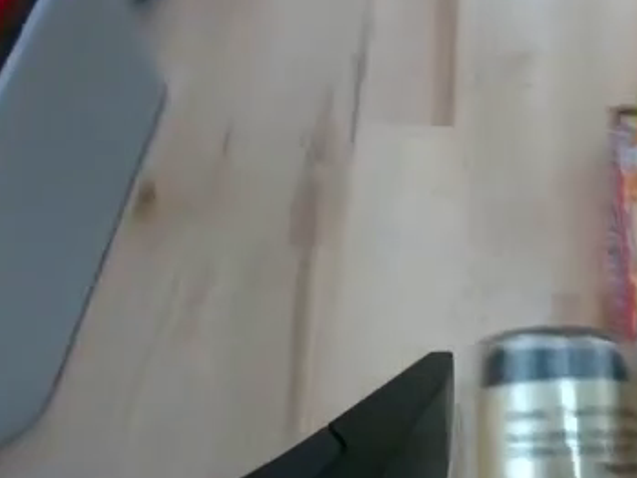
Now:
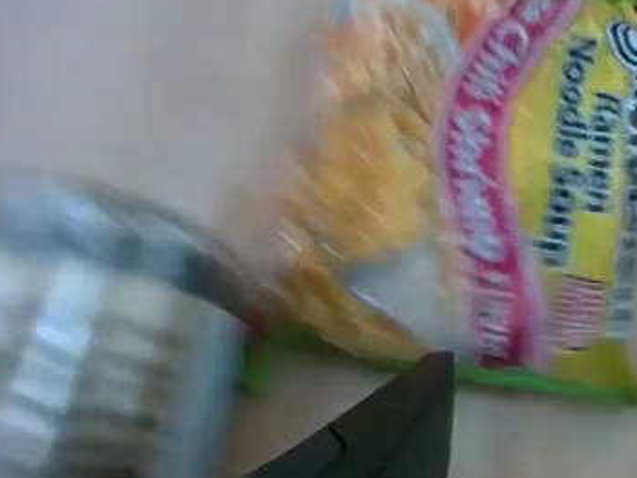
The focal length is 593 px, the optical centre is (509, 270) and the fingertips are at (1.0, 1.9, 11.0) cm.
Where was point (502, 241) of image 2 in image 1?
out of view
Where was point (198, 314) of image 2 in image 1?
[630, 394]
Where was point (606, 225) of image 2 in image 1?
out of view
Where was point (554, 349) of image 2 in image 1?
out of view
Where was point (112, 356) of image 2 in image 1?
[600, 431]
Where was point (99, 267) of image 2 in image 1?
[578, 374]
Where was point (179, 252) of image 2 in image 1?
[609, 354]
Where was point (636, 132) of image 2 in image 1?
out of view
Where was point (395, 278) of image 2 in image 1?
out of view
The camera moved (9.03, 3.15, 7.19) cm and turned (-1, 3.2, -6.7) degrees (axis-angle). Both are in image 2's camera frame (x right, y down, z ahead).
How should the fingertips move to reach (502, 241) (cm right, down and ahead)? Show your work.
Same point in image 1: out of view, so can't triangulate
Depth ~ 15.1 cm
Right of the camera = (x - centre x) * depth / focal length = (502 - 509) * 15.1 / 593 = -0.2 cm
Down from the camera = (y - centre y) * depth / focal length = (241 - 270) * 15.1 / 593 = -0.7 cm
From the fingertips = (right, down, depth) - fingertips = (-0.2, -0.7, 15.1) - (1.0, 1.9, 11.0) = (-1.2, -2.6, 4.1) cm
Between the fingers? no
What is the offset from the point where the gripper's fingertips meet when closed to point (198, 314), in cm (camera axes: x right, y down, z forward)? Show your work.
Same point in image 1: (630, 394)
Lens distortion: small
Corrected for the turn = (630, 394) rotated by (1, -3.2, 6.7) degrees = (581, 393)
Shift in x = 581 - 198 = 383 px
Pixels from centre = 581 - 509 = 72 px
Depth = (focal length * move right - pixels from centre * move ahead) / shift = (593 * 9.03 - 72 * 7.19) / 383 = (5354.79 - 517.68) / 383 = 4837.11 / 383 = 12.6 cm
Right of the camera = (x - centre x) * depth / focal length = (198 - 509) * 12.6 / 593 = -6.6 cm
Down from the camera = (y - centre y) * depth / focal length = (314 - 270) * 12.6 / 593 = 0.9 cm
From the fingertips = (right, down, depth) - fingertips = (-6.6, 0.9, 12.6) - (1.0, 1.9, 11.0) = (-7.6, -1.0, 1.6) cm
Between the fingers? no
